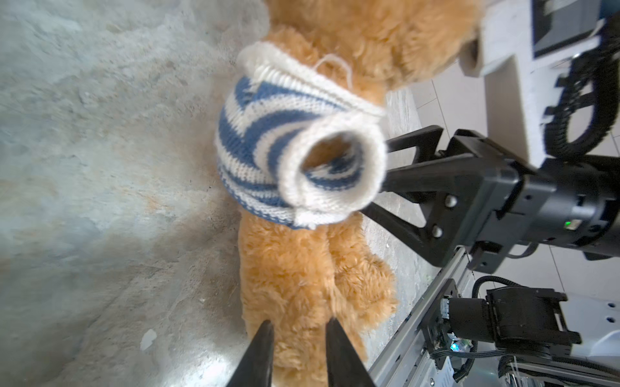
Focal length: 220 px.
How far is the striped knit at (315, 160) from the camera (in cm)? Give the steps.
Actual span ≈ 6.8 cm
Endpoints: (224, 107), (375, 195)
Span in the image = √((375 - 224)² + (195 - 107)²) = 175 px
Depth = focal length × actual span / span in the image = 220 × 6.8 / 175 = 8.5 cm
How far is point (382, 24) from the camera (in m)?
0.08
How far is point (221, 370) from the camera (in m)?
0.14
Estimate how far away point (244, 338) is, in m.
0.16
